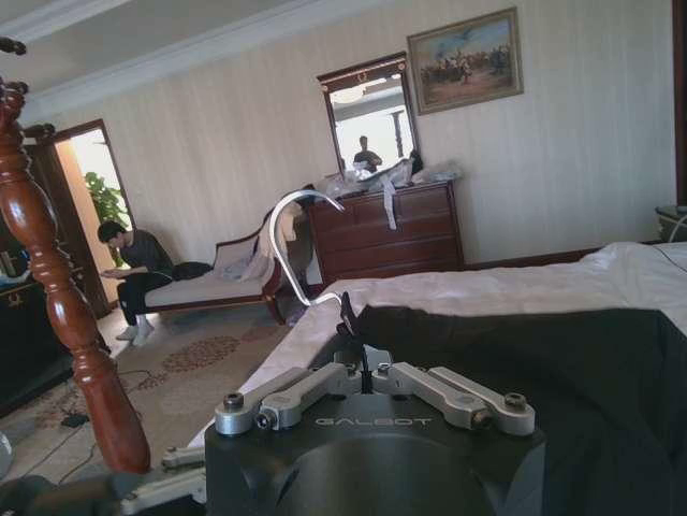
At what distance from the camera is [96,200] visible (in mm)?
5200

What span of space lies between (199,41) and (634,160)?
3.783m

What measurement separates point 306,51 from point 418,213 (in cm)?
172.9

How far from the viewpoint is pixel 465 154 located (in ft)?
11.375

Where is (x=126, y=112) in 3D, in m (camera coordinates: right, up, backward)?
(-2.160, 1.512, -4.237)

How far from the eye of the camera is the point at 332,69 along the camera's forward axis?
3.569 metres

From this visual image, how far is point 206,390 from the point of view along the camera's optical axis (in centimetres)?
259.4

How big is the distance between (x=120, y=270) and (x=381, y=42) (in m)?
3.023

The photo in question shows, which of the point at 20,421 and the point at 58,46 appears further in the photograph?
the point at 58,46

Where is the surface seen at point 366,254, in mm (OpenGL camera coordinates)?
(225, 55, -3402)

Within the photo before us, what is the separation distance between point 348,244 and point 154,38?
2.436m

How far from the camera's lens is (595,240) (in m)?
3.375

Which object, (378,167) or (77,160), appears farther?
(77,160)

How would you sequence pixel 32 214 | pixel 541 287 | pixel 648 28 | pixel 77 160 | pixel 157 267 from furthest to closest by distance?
pixel 77 160, pixel 157 267, pixel 648 28, pixel 541 287, pixel 32 214

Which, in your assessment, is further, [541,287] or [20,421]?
[20,421]

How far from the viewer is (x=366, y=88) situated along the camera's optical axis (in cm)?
348.3

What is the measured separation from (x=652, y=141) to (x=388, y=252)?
6.936 feet

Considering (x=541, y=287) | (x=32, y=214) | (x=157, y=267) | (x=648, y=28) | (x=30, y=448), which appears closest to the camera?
(x=32, y=214)

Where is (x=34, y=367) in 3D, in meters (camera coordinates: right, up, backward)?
(-2.308, -0.805, -3.161)

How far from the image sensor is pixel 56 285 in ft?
2.903

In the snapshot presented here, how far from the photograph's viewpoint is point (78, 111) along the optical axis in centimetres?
438.3

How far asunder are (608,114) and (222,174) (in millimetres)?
3321

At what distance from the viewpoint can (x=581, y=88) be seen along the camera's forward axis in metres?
3.119
